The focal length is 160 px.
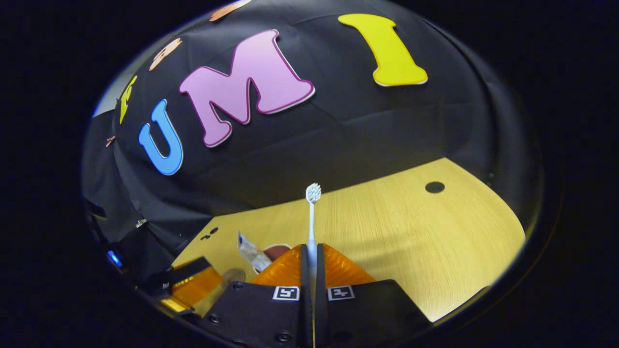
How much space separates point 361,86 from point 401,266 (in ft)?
1.389

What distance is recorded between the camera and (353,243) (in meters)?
0.281

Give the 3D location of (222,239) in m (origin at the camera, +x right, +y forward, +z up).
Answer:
(-0.330, 0.482, -0.262)

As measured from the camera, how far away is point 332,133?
374mm

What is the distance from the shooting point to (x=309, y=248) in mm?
127

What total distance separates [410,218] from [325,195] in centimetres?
28.2

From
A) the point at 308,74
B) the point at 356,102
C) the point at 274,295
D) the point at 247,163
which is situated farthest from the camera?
the point at 247,163

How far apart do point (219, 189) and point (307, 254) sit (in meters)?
0.529

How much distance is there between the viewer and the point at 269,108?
0.336 meters

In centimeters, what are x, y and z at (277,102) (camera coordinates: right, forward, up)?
(-7.6, 32.8, 20.8)

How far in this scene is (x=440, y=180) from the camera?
1.008ft

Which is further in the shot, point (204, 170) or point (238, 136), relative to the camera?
point (204, 170)

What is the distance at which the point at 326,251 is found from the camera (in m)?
0.118

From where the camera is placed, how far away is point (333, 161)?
425 millimetres

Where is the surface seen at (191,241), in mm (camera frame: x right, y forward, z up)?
(-586, 546, -351)

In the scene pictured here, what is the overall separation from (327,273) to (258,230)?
0.441 m

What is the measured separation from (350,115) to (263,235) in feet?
1.465

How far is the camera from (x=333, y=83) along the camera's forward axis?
0.295m

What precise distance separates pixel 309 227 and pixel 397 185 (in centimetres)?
33.8

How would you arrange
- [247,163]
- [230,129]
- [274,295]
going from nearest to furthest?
[274,295] < [230,129] < [247,163]

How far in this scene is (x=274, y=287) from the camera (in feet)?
0.200

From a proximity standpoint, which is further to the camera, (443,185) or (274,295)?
(443,185)

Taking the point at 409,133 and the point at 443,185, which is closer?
the point at 443,185
